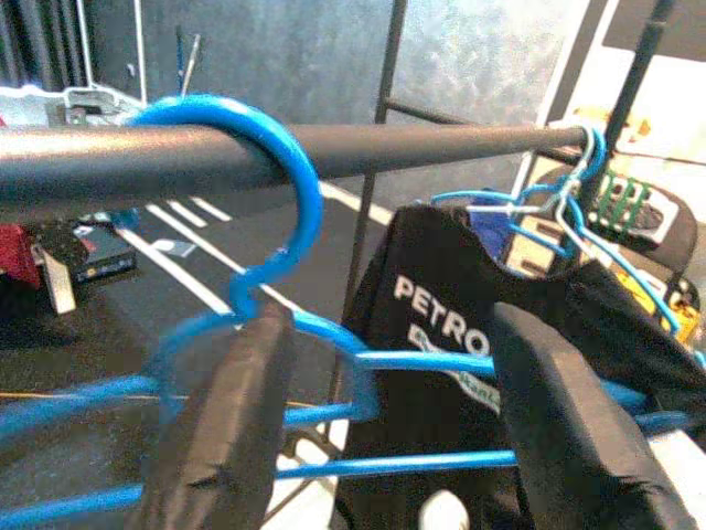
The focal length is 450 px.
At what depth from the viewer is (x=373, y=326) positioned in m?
0.667

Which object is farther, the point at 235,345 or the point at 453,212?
the point at 453,212

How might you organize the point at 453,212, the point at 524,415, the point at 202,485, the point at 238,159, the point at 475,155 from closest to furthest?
the point at 202,485 → the point at 524,415 → the point at 238,159 → the point at 475,155 → the point at 453,212

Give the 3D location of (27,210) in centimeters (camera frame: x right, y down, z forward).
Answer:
(-6.7, -1.1, 9.2)

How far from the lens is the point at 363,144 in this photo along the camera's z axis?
16.8 centimetres

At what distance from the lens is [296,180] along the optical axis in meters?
0.130

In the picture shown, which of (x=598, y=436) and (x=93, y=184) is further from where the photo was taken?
(x=93, y=184)

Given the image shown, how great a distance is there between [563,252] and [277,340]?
0.450 metres

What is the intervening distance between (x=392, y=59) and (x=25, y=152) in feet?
2.121

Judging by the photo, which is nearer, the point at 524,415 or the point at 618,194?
the point at 524,415

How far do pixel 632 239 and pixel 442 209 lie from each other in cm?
90.1

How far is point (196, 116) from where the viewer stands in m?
0.119

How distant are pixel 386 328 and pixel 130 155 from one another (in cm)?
57.3

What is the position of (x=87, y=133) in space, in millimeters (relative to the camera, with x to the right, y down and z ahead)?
(-60, -30, 100)

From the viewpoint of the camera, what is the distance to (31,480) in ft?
2.893

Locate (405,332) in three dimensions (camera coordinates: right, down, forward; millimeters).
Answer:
(71, 96, 641)

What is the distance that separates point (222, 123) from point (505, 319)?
0.288 ft

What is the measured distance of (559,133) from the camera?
0.375 metres

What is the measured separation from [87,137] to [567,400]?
0.109 metres

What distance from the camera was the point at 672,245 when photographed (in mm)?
1170

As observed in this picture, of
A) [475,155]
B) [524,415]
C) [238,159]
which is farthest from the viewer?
[475,155]

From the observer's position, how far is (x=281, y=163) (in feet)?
0.425

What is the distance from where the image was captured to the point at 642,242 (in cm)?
119.5
